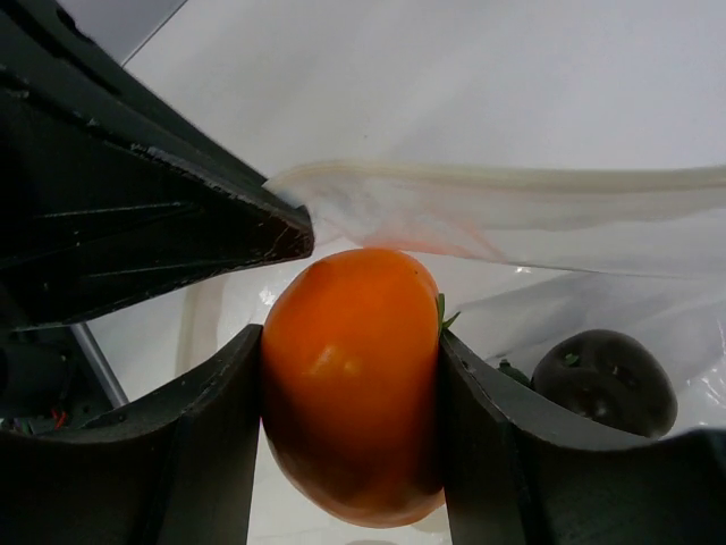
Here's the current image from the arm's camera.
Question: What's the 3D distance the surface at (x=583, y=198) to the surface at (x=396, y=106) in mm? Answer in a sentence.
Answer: The straight-line distance between the surface at (x=583, y=198) and the surface at (x=396, y=106) is 162 mm.

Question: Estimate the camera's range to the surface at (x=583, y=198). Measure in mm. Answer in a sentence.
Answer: The estimated depth of the surface at (x=583, y=198) from the camera is 302 mm.

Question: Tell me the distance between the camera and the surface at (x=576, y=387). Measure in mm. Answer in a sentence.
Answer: In this image, the depth of the surface at (x=576, y=387) is roughly 221 mm.

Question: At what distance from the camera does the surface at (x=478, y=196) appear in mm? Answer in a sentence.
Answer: The camera sees the surface at (x=478, y=196) at a depth of 325 mm.

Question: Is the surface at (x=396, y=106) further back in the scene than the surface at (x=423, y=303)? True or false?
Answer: True

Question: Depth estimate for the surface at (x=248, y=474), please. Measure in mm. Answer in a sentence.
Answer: Relative to the camera, the surface at (x=248, y=474) sits at a depth of 113 mm.

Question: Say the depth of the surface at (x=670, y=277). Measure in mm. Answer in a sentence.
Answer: Relative to the camera, the surface at (x=670, y=277) sits at a depth of 282 mm.

